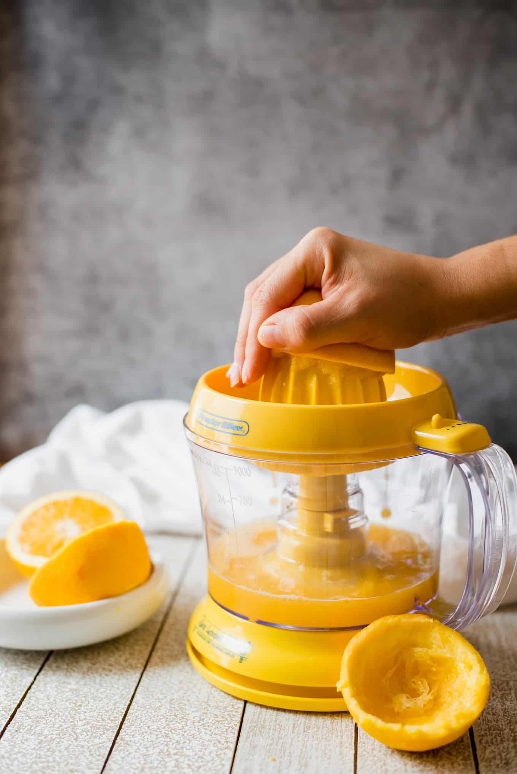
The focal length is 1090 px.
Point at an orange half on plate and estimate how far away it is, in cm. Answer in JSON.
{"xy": [56, 526], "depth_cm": 72.8}
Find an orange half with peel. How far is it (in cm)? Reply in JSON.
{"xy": [413, 682], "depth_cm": 58.8}
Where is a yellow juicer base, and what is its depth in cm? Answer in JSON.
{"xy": [267, 660], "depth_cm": 62.1}
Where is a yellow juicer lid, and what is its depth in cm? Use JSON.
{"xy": [331, 409], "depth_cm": 58.4}
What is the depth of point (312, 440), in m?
0.58
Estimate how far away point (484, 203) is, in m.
0.93
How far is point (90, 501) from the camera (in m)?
0.74
